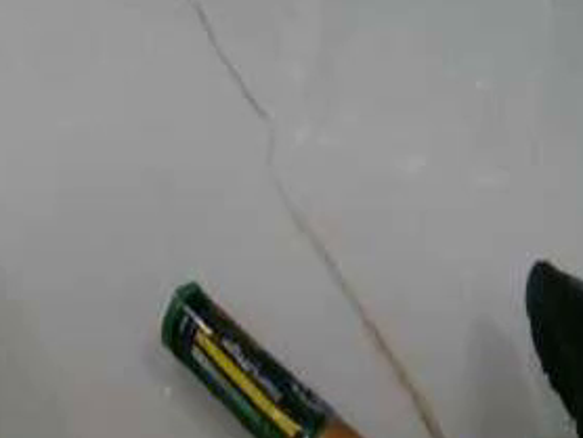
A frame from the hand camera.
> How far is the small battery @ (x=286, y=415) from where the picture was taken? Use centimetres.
about 9.7 centimetres
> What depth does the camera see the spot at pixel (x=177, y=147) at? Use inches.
about 5.2 inches
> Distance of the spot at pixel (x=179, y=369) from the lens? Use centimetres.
about 10.6 centimetres
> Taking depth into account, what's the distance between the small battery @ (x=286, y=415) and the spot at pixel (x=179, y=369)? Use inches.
about 0.8 inches
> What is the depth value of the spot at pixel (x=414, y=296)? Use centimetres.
about 12.2 centimetres
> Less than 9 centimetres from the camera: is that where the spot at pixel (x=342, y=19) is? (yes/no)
no
